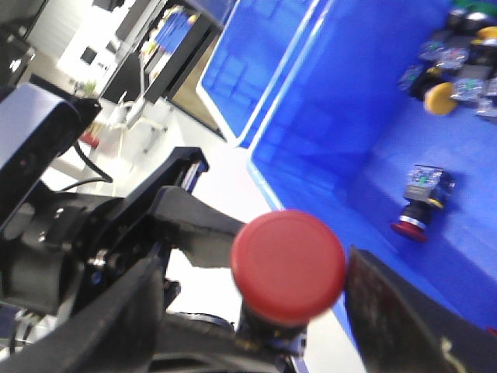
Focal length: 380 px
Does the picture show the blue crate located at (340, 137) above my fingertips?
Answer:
Yes.
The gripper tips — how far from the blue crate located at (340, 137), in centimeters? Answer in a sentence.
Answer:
The blue crate located at (340, 137) lies roughly 42.2 centimeters from the fingertips.
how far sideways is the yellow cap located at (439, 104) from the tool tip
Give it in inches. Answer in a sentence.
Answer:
The side-to-side move that centers the gripper on the yellow cap located at (439, 104) is 8.6 inches right.
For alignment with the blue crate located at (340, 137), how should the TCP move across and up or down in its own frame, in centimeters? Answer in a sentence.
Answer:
To center the blue crate located at (340, 137) on the tool axis, the gripper moves 12.5 centimeters right and 5.8 centimeters down.
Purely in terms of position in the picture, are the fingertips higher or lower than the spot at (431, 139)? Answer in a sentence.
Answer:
The fingertips are lower in the picture.
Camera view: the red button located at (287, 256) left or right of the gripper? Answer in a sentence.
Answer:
From the hand's current position, the red button located at (287, 256) is to the right.
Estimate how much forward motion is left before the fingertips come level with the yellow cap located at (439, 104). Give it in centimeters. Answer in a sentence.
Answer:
The yellow cap located at (439, 104) lies ahead of the gripper tips, along the gripper axis, by 33.8 centimeters.
